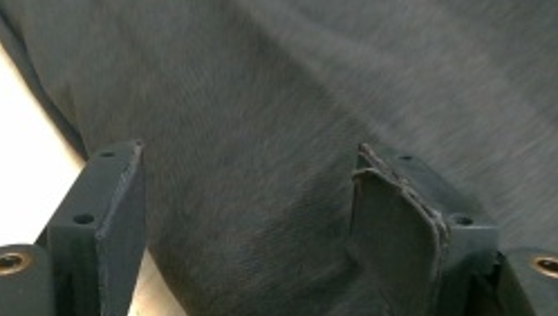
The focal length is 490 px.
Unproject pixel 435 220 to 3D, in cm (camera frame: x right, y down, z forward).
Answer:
(2.4, 1.0, 8.0)

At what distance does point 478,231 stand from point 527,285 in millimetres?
10

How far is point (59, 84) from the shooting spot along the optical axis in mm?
155

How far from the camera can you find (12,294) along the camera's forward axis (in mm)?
59

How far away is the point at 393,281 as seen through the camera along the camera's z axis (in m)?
0.091

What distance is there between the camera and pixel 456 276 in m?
0.079

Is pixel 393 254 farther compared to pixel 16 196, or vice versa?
pixel 16 196

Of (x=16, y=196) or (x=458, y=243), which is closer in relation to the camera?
(x=458, y=243)

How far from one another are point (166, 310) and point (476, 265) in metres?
0.095

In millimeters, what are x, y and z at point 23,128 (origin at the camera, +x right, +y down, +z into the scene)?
(-85, -10, 152)

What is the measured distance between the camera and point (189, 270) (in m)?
0.133

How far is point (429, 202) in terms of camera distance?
84mm

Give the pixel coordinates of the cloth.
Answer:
(296, 34)

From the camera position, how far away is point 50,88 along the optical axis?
15.5 centimetres

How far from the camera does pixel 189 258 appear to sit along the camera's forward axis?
0.131 metres

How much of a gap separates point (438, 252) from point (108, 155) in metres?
0.061
